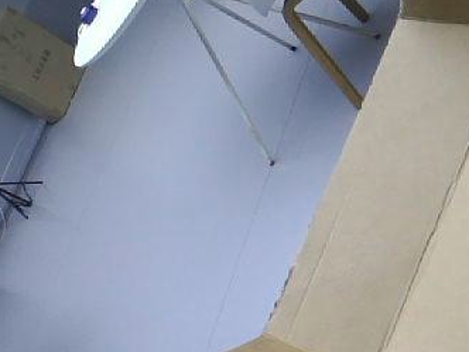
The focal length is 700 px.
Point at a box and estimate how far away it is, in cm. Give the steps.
Pixel: (13, 55)
Opposite edges: (6, 98), (44, 29)
Size in the image = sqrt((44 - 6)^2 + (98 - 29)^2) = 79 px
Real size ≈ 70.1 cm
Depth = focal length * real size / size in the image = 700 * 70.1 / 79 = 621.1 cm
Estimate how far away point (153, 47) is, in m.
4.73
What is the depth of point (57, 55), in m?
6.13
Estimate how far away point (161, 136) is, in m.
3.87
